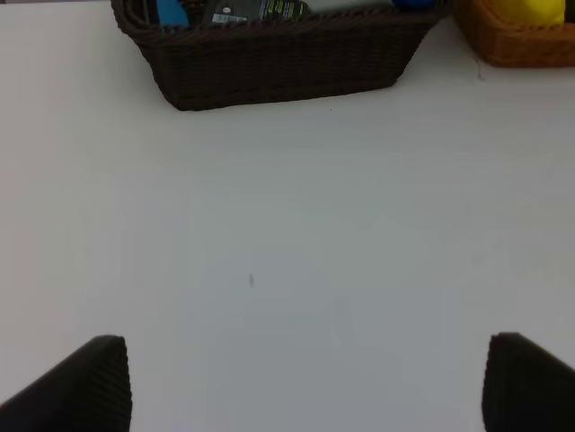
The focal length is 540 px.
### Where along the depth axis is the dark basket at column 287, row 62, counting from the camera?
19.8 inches.

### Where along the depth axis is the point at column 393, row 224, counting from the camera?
18.6 inches.

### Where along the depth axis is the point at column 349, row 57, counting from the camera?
20.2 inches.

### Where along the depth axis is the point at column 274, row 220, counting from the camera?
18.3 inches.

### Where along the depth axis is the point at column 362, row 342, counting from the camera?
15.9 inches.

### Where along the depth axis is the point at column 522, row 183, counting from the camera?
20.2 inches.

